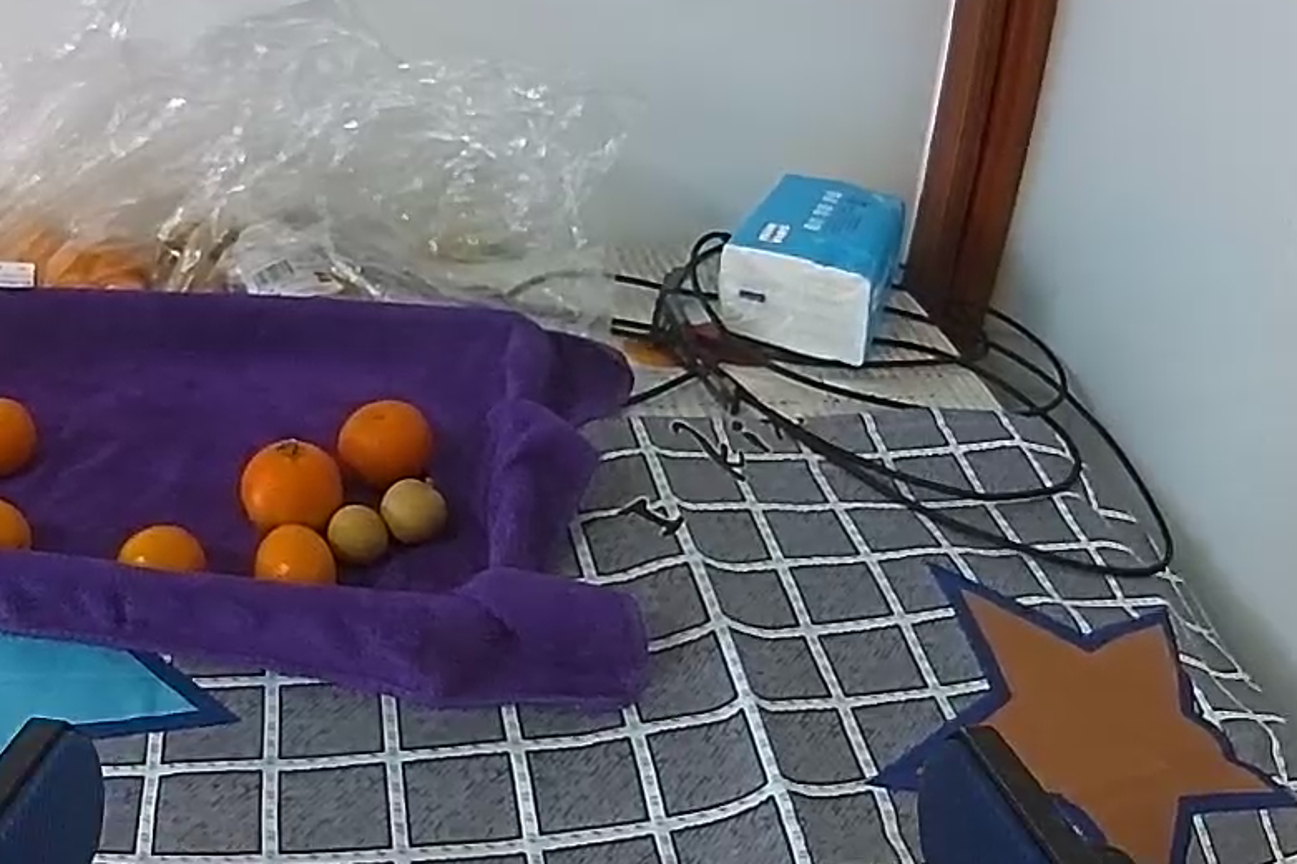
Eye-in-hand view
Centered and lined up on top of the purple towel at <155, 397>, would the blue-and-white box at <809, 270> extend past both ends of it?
no
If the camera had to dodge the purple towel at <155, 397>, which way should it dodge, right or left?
right
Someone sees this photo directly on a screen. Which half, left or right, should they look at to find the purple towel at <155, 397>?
left
